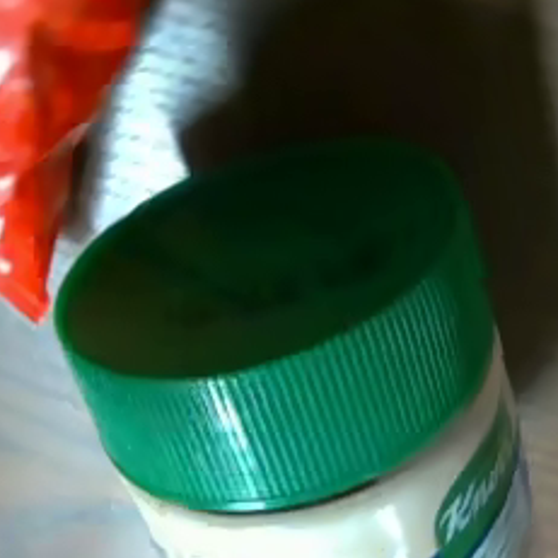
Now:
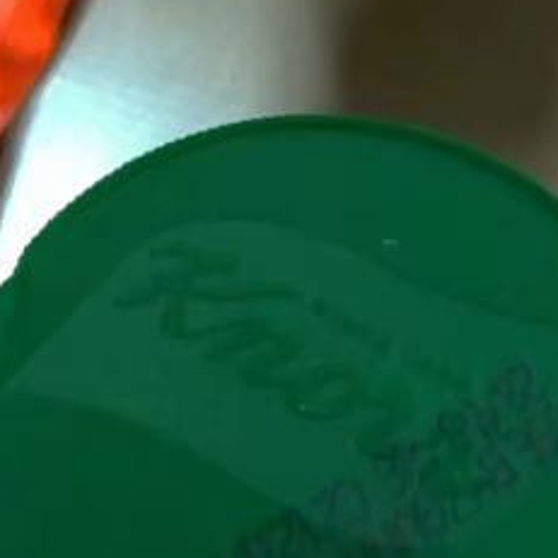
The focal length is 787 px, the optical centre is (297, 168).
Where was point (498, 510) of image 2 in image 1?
moved
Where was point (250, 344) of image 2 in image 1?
moved
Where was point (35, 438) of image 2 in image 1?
on the gripper
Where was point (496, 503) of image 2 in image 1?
moved
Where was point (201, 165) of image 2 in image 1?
moved
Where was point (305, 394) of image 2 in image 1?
moved
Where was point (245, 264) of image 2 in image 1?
moved
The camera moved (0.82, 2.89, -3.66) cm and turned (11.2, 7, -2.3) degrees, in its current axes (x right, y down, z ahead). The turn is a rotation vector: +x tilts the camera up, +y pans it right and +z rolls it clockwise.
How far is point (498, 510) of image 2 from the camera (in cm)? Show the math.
Same point in image 1: it moved, so can't triangulate
Depth by eye ≈ 5.9 cm
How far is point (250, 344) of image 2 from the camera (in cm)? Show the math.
Same point in image 1: it moved, so can't triangulate
Depth by eye ≈ 6.0 cm
